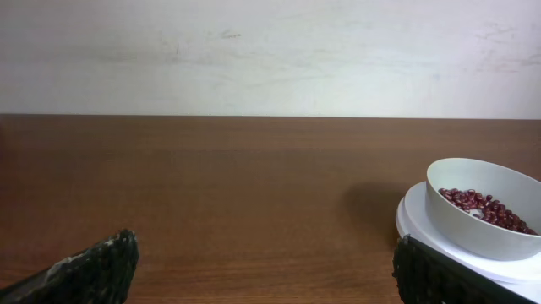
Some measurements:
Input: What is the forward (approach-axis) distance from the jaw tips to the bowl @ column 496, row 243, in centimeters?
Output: About 11.0 cm.
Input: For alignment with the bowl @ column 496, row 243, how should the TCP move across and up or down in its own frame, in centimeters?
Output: 20.0 cm to the right, then 10.5 cm down.
